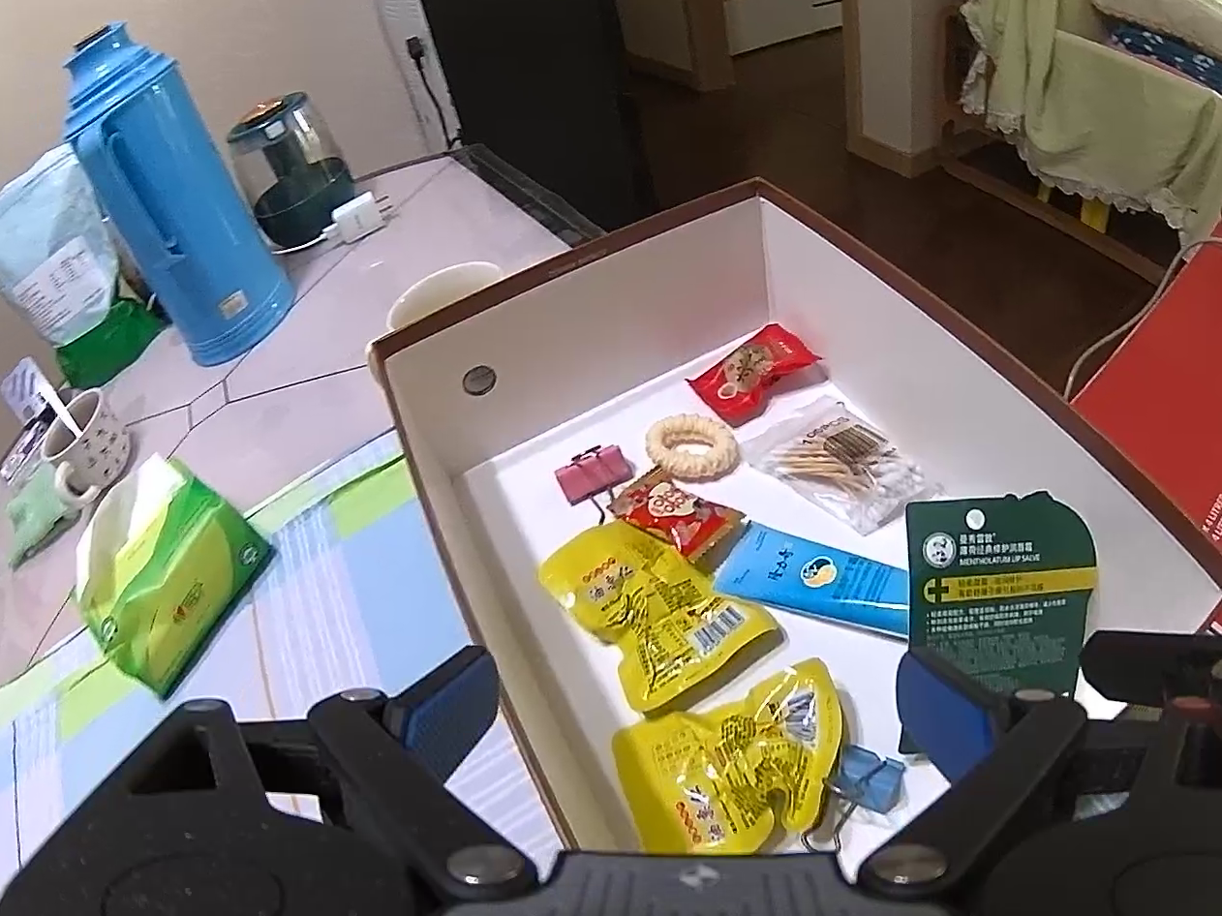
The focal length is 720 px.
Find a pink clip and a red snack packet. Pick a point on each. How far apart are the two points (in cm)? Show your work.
Pink clip: at (595, 472), depth ≈ 41.0 cm
Red snack packet: at (755, 370), depth ≈ 43.4 cm
Offset across the image ≈ 11.2 cm
Depth offset = 43.4 - 41.0 = 2.4 cm
Straight-line distance = sqrt(offset across the image^2 + depth offset^2) = sqrt(11.2^2 + 2.4^2) = 11.5 cm
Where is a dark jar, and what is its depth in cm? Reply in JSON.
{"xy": [295, 167], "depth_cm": 64.8}
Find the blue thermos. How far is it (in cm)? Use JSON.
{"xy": [165, 196], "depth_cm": 45.5}
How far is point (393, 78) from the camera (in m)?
1.048
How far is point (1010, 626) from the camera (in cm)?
28.1
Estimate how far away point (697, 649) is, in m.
0.335
